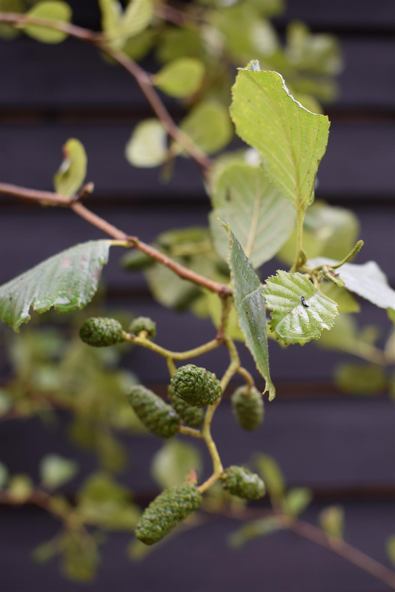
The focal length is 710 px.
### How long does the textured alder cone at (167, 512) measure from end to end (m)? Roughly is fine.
0.02 meters

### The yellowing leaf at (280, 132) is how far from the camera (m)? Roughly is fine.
0.19 meters

